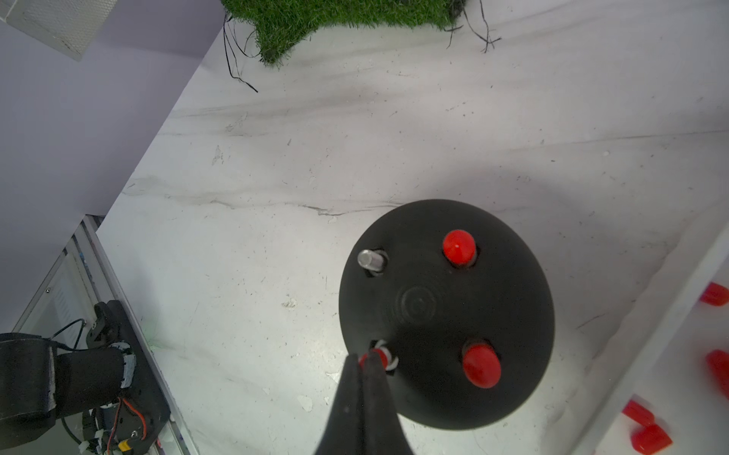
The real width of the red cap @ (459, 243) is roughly 1.2 centimeters.
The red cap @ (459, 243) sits 9.8 centimeters from the camera.
